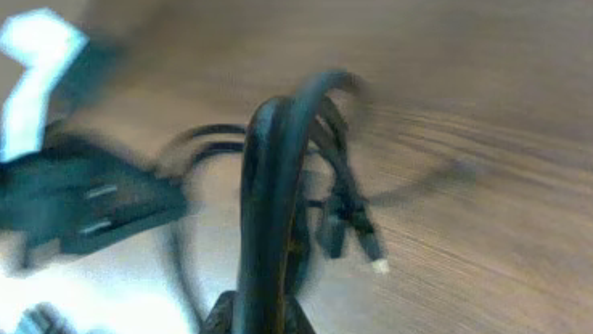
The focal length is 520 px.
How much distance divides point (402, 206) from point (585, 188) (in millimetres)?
131

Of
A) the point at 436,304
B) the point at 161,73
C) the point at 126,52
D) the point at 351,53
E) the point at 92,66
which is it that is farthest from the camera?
the point at 126,52

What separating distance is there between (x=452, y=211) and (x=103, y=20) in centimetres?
73.9

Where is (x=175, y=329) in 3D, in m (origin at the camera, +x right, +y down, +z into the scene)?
(-0.121, 0.162, 0.527)

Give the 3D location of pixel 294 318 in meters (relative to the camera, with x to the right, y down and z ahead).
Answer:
(0.000, 0.024, 0.084)

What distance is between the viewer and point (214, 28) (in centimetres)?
69.1

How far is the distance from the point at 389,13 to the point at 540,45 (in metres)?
0.155

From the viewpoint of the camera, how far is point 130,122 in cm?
72.1

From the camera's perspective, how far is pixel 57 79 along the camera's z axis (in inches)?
10.79

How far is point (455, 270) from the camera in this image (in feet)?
1.286

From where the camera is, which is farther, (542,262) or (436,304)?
(436,304)

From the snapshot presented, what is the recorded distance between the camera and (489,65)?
0.437m

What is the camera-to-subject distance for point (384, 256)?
0.427 m

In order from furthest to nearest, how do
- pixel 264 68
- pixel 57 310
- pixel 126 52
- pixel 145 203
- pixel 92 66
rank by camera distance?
pixel 126 52
pixel 57 310
pixel 264 68
pixel 145 203
pixel 92 66

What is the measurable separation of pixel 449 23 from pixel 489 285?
9.24 inches

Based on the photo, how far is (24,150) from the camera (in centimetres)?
27.7

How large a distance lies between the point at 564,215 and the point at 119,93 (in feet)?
2.035

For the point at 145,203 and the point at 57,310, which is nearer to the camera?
the point at 145,203

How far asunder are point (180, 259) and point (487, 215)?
0.317 m

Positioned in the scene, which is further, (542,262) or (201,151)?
(201,151)

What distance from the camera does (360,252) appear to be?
44.2 cm

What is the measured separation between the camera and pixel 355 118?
496 mm

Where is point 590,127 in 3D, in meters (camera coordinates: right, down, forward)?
(0.205, -0.028, 0.375)
